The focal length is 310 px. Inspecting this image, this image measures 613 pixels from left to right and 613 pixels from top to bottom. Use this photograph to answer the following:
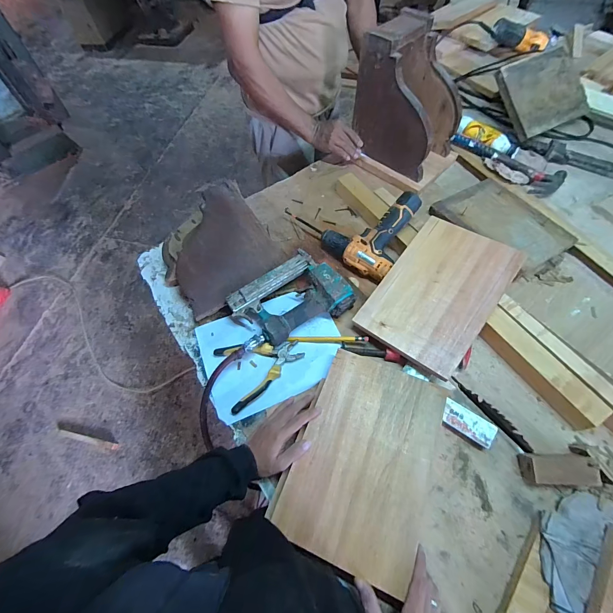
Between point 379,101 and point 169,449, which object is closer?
point 379,101

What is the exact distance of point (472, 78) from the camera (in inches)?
41.91

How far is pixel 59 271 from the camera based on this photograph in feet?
5.754

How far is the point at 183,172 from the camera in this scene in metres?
2.129

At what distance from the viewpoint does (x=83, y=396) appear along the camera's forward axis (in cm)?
143.0

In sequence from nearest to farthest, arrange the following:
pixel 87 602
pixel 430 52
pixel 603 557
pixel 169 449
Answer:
1. pixel 87 602
2. pixel 603 557
3. pixel 430 52
4. pixel 169 449

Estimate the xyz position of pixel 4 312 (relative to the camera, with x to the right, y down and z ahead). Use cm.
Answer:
(-157.0, 3.0, 162.9)

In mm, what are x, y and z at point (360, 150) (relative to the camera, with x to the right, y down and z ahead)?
(149, -435, 874)

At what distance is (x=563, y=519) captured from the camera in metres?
0.474

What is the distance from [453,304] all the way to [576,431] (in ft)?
0.981

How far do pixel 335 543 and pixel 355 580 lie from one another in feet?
0.155

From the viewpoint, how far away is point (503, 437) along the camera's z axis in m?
0.550

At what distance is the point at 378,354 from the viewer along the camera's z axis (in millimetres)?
625

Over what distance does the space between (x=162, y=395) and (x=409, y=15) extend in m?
1.526

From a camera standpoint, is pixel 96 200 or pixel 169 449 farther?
pixel 96 200

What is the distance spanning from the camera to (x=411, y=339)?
1.924 feet

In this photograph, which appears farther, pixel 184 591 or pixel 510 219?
pixel 510 219

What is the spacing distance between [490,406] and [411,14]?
85.7cm

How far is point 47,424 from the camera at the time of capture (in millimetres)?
1355

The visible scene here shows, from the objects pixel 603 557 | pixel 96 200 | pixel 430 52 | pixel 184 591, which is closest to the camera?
pixel 184 591

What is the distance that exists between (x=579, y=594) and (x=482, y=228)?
0.644 m

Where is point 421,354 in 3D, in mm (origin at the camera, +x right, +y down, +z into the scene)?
(209, 87, 571)

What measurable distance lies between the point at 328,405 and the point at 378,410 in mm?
83
